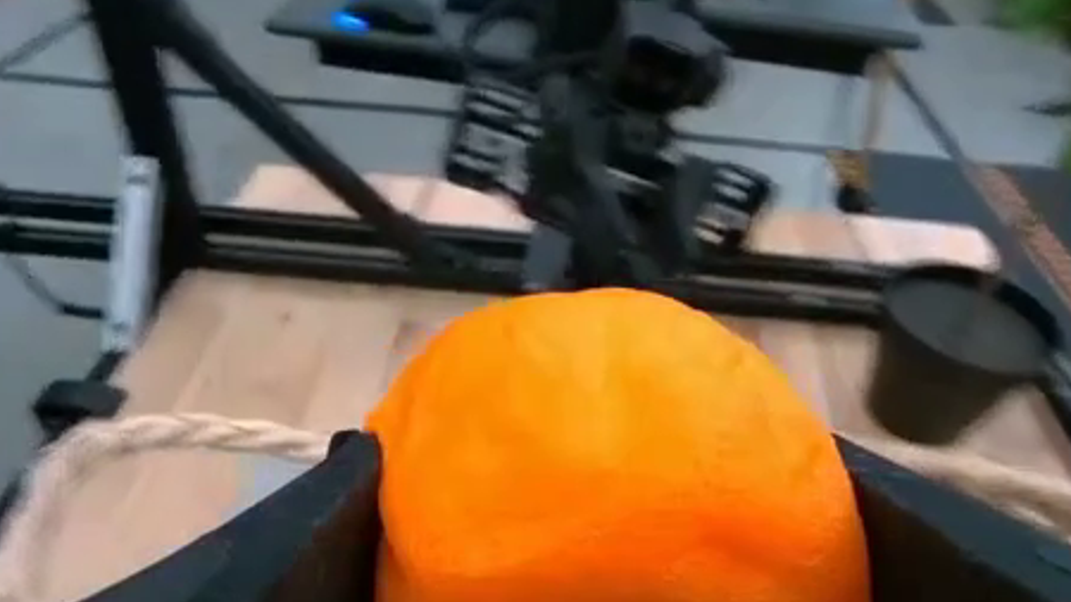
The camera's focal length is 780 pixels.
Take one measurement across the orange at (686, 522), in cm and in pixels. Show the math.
Actual size ≈ 5.4 cm
Edges: (384, 522), (857, 522)
Apparent size = 857 − 384 = 473 px
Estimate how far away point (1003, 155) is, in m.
2.765
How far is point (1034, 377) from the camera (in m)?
0.503
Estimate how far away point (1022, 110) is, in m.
3.062
